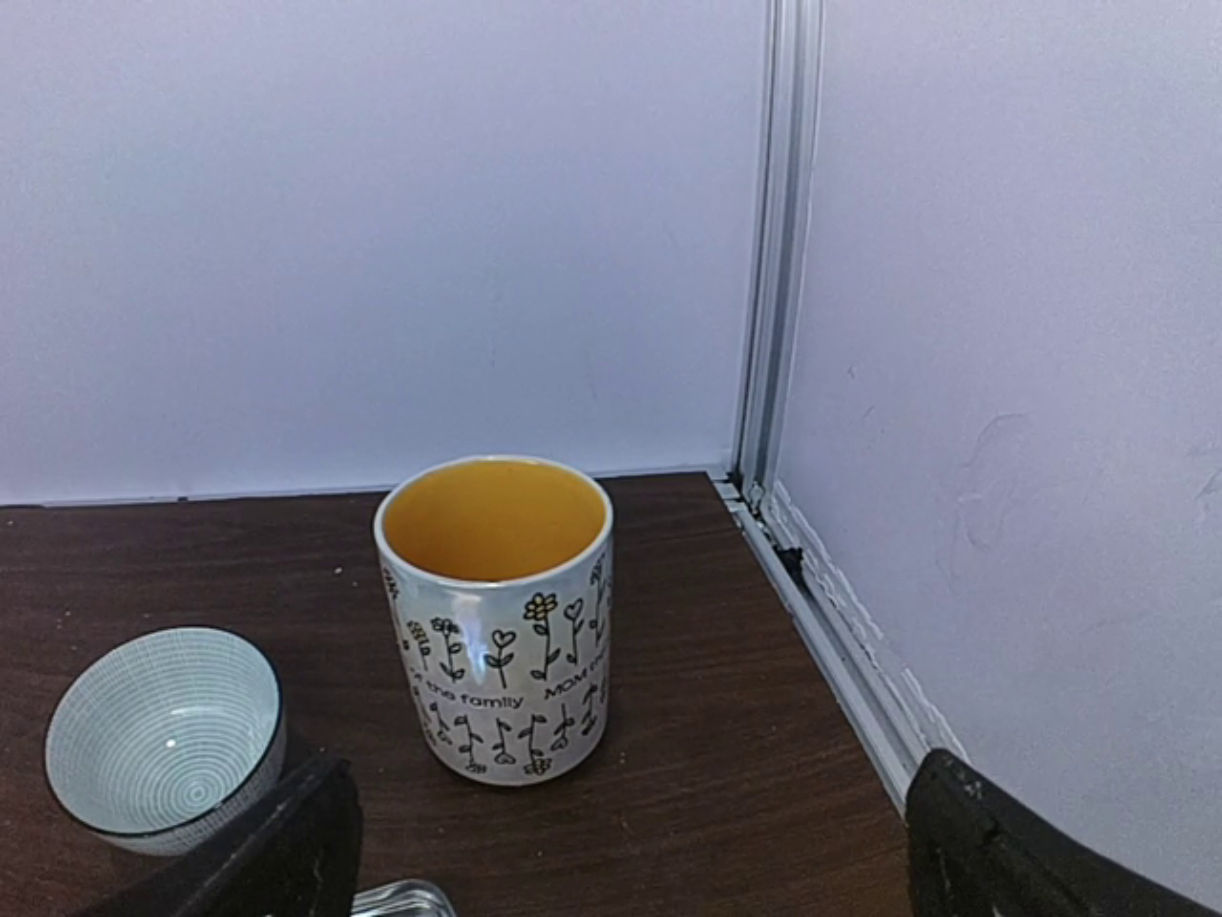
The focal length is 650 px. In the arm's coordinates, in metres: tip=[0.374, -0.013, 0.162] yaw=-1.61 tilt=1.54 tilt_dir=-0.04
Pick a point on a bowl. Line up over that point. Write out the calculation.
Bowl: pixel (167, 734)
Going straight down, the gripper lands: below the image
Offset right in the image: about -0.209 m
Offset up in the image: about 0.088 m
Image right, in the arm's axes = (cos(yaw), sin(yaw)) = (cos(-1.61), sin(-1.61)) = (-0.039, -0.999)
Image up, in the arm's axes = (-sin(yaw), cos(yaw)) = (0.999, -0.039)
Move = offset right * image right + offset up * image up = -0.209 * (-0.039, -0.999) + 0.088 * (0.999, -0.039) = (0.096, 0.205) m
New position = tip + move = (0.374, -0.013) + (0.096, 0.205) = (0.470, 0.192) m
Distance to move = sqrt(0.096^2 + 0.205^2) = 0.226 m
Already lined up (within 0.02 m)? 0.226 >= 0.02, so no
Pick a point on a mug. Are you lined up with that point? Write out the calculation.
Mug: pixel (493, 545)
Going straight down, the gripper lands: below the image
Offset right in the image: about -0.058 m
Offset up in the image: about 0.170 m
Image right, in the arm's axes = (cos(yaw), sin(yaw)) = (cos(-1.61), sin(-1.61)) = (-0.039, -0.999)
Image up, in the arm's axes = (-sin(yaw), cos(yaw)) = (0.999, -0.039)
Move = offset right * image right + offset up * image up = -0.058 * (-0.039, -0.999) + 0.170 * (0.999, -0.039) = (0.172, 0.051) m
New position = tip + move = (0.374, -0.013) + (0.172, 0.051) = (0.546, 0.038) m
Distance to move = sqrt(0.172^2 + 0.051^2) = 0.179 m
Lined up (within 0.02 m)? 0.179 >= 0.02, so no
